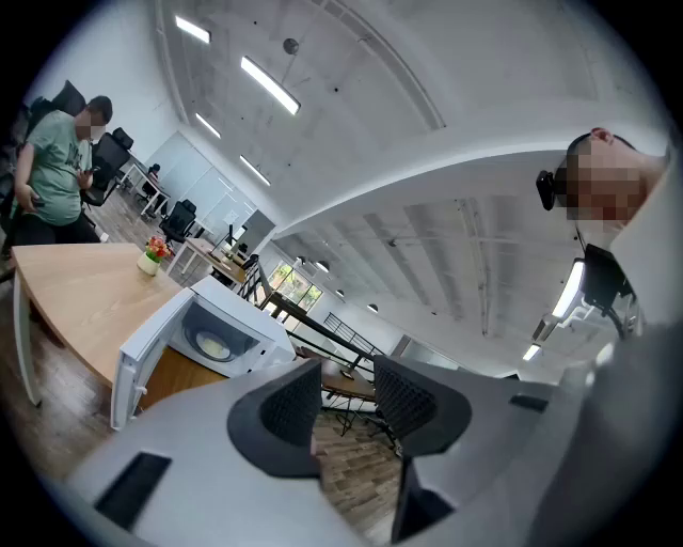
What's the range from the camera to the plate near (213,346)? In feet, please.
1.7 feet

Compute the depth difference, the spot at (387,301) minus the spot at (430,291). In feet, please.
6.8 feet

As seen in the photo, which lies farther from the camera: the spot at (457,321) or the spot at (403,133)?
the spot at (457,321)

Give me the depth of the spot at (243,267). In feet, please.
9.2 feet

